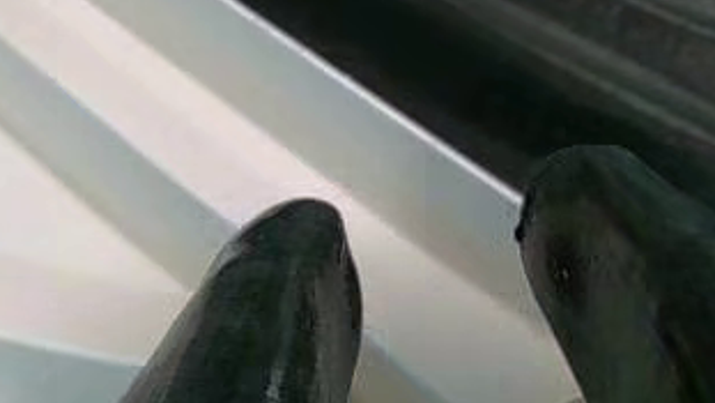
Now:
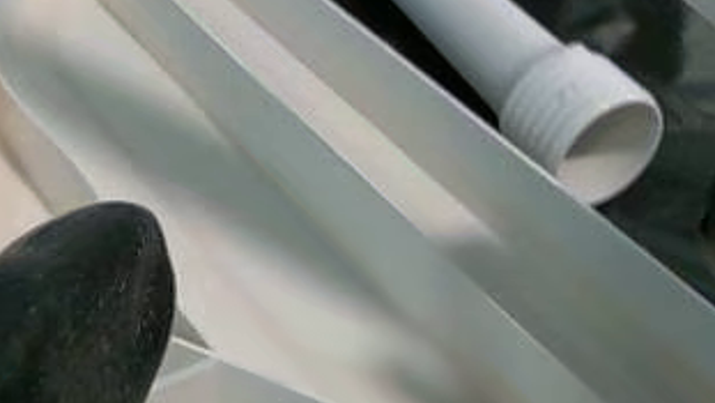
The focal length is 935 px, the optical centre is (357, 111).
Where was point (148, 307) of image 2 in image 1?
on the gripper
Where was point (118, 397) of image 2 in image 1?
on the gripper
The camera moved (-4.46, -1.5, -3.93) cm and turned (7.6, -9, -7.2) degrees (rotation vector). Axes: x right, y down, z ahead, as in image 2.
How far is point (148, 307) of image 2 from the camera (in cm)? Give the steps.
In image 1: it moves with the camera, so can't triangulate
Depth by eye ≈ 9.5 cm
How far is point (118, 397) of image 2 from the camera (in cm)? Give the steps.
In image 1: it moves with the camera, so can't triangulate
Depth by eye ≈ 8.6 cm
